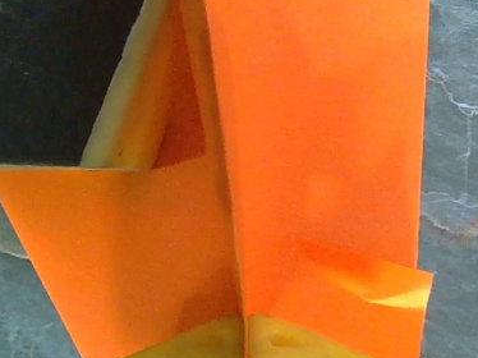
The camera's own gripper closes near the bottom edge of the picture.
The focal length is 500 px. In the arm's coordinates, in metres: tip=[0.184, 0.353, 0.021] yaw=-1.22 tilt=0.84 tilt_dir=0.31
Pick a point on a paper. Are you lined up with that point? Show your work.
Paper: at (286, 221)
Going straight down, the gripper lands at: (250, 342)
Gap right in the picture ≈ 0.008 m
Gap up in the picture ≈ 0.025 m
Picture right, in the arm's axes = (cos(yaw), sin(yaw)) = (cos(-1.22), sin(-1.22)) = (0.344, -0.939)
Picture up, in the arm's axes = (-sin(yaw), cos(yaw)) = (0.939, 0.344)
Move = gap right × picture right + gap up × picture up = 0.008 × (0.344, -0.939) + 0.025 × (0.939, 0.344) = (0.026, 0.001) m
New position = tip + move = (0.184, 0.353) + (0.026, 0.001) = (0.210, 0.354) m
Distance to move = √(0.026² + 0.001²) = 0.026 m
Lined up (within 0.02 m)? 0.026 ≥ 0.02, so no
